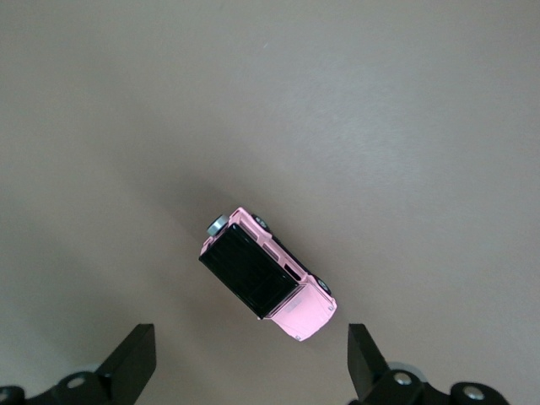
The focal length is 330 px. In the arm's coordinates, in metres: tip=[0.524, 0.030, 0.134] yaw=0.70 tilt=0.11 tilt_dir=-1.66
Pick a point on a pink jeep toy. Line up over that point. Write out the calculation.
Pink jeep toy: at (240, 252)
Where the gripper would land: (268, 267)
Gap right in the picture ≈ -0.021 m
Gap up in the picture ≈ 0.012 m
Picture right, in the arm's axes = (cos(yaw), sin(yaw)) = (cos(0.70), sin(0.70)) = (0.765, 0.644)
Picture up, in the arm's axes = (-sin(yaw), cos(yaw)) = (-0.644, 0.765)
Move = gap right · picture right + gap up · picture up = -0.021 · (0.765, 0.644) + 0.012 · (-0.644, 0.765) = (-0.024, -0.004) m
Target = tip + move = (0.524, 0.030) + (-0.024, -0.004) = (0.500, 0.026) m
Length of the move = √((-0.024)² + (-0.004)²) = 0.024 m
Lined up already (within 0.02 m)? 0.024 ≥ 0.02, so no
